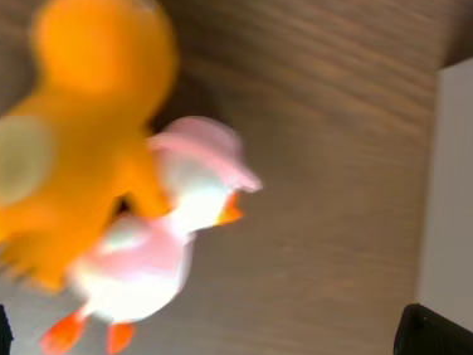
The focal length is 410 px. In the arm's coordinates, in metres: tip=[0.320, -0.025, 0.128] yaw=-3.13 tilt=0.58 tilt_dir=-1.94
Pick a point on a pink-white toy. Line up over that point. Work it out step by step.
Pink-white toy: pixel (130, 273)
Spot straight below the gripper: (145, 271)
Error right in the image ≈ -0.006 m
Error up in the image ≈ -0.001 m
Image right, in the arm's axes = (cos(yaw), sin(yaw)) = (cos(-3.13), sin(-3.13)) = (-1.000, -0.012)
Image up, in the arm's axes = (-sin(yaw), cos(yaw)) = (0.012, -1.000)
Move = error right · image right + error up · image up = -0.006 · (-1.000, -0.012) + (-0.001) · (0.012, -1.000) = (0.006, 0.001) m
Target = tip + move = (0.320, -0.025) + (0.006, 0.001) = (0.326, -0.024) m
Length of the move = √(0.006² + 0.001²) = 0.006 m
Already lined up (within 0.02 m)? 0.006 < 0.02, so yes
